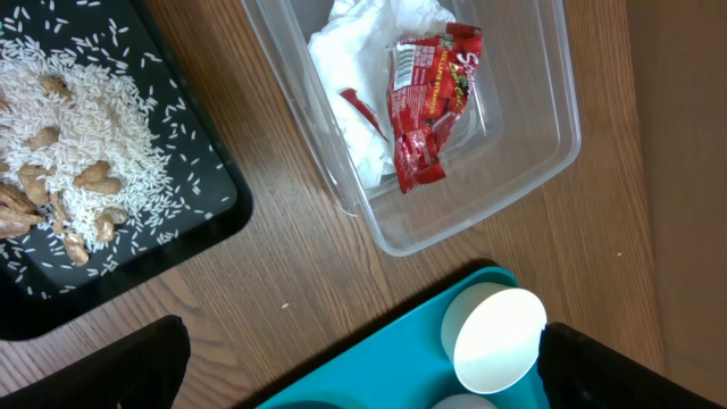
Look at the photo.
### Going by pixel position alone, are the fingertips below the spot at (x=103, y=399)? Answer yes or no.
No

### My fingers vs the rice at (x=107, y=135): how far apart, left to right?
Left 179mm

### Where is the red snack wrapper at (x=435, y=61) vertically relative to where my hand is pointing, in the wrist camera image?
Up 48mm

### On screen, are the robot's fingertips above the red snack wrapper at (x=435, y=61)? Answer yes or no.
No

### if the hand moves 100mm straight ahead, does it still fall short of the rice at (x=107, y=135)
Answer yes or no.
Yes

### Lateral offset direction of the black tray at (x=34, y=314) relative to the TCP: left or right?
Left

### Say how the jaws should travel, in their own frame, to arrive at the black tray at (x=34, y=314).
Left 241mm, down 116mm, forward 133mm

